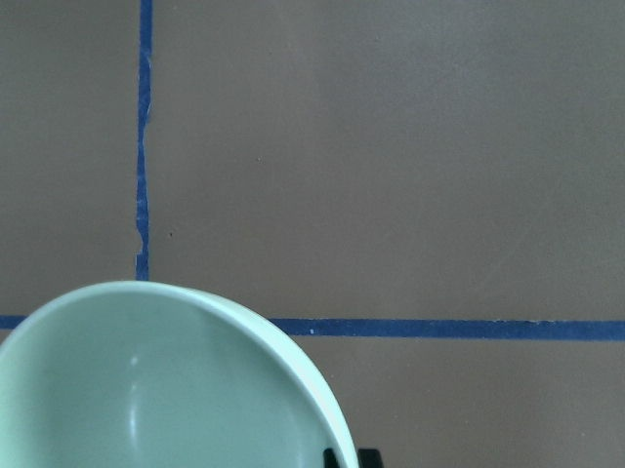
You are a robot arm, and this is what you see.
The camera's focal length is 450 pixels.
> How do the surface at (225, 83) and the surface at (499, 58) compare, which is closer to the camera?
The surface at (499, 58).
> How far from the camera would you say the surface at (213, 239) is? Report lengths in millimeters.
283 mm.
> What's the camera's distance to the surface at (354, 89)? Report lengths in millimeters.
265 mm.
